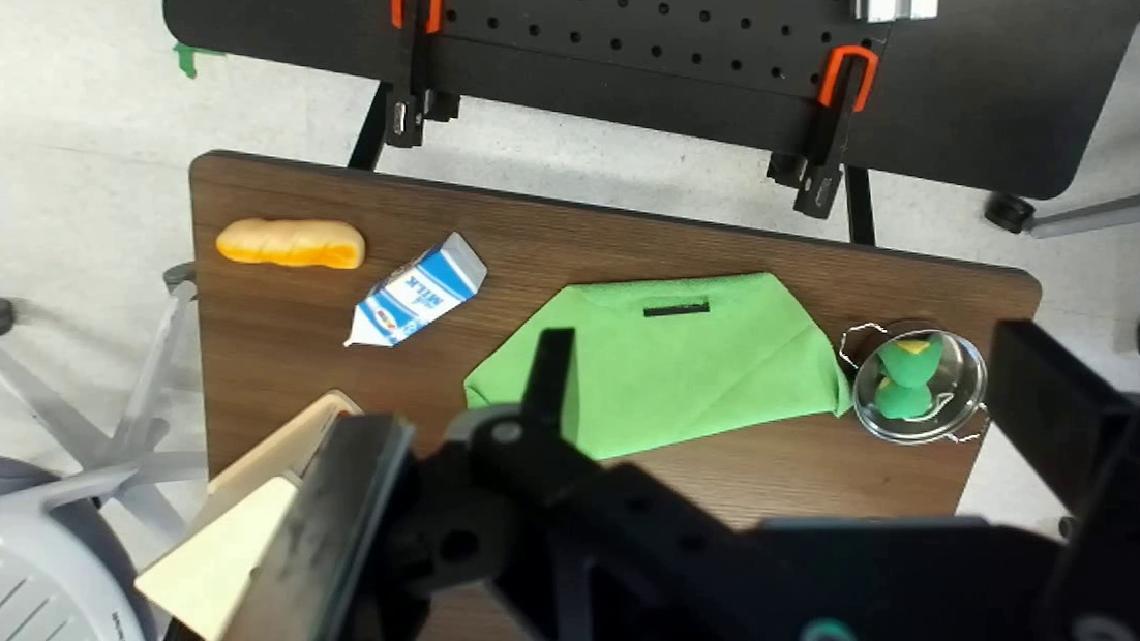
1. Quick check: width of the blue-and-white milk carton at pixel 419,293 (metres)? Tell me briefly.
Around 0.042 metres, I'd say.
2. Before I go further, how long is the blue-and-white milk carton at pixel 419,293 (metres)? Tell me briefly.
Roughly 0.115 metres.
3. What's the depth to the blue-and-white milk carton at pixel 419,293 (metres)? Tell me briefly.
Approximately 0.522 metres.
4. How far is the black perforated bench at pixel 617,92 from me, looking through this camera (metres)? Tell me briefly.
Around 0.497 metres.
